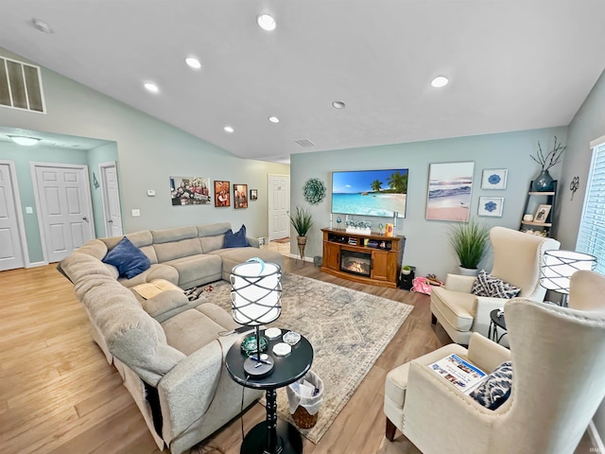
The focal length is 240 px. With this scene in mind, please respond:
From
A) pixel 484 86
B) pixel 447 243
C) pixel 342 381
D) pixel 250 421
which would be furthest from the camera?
pixel 447 243

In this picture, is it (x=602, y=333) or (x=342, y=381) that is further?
(x=342, y=381)

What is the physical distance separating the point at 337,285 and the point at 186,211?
144 inches

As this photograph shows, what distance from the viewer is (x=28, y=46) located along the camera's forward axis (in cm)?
309

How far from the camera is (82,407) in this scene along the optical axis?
179 centimetres

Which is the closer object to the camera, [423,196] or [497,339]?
[497,339]

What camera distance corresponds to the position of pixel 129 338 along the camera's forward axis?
1.16 m

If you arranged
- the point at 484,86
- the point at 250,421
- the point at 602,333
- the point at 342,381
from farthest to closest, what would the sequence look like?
the point at 484,86
the point at 342,381
the point at 250,421
the point at 602,333

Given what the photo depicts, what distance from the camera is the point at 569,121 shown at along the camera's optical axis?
9.36 feet

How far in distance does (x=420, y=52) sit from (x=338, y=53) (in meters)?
0.72

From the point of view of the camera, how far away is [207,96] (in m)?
3.47

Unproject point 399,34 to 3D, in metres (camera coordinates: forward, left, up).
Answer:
(2.00, -0.80, 1.59)

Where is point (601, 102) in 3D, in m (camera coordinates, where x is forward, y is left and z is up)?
(2.05, -2.54, 1.06)

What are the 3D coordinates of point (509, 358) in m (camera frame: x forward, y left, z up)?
(1.43, -1.23, -0.78)

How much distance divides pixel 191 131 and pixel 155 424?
196 inches

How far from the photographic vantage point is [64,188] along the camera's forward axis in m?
5.03

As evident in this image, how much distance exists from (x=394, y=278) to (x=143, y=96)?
505 cm

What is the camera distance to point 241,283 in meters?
1.13

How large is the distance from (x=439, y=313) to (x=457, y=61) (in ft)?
8.21

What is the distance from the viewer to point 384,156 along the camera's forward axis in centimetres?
431

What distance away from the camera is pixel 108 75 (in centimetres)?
344

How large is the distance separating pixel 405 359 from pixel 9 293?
17.8 feet

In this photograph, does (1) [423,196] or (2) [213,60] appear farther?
(1) [423,196]
